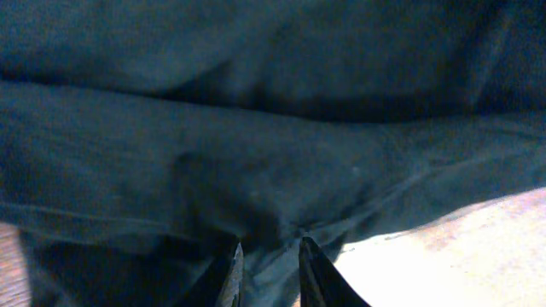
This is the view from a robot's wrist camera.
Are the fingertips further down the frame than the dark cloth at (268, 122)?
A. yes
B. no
A

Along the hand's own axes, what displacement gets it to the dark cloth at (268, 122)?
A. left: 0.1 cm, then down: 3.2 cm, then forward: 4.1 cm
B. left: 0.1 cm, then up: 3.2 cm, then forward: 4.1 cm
B

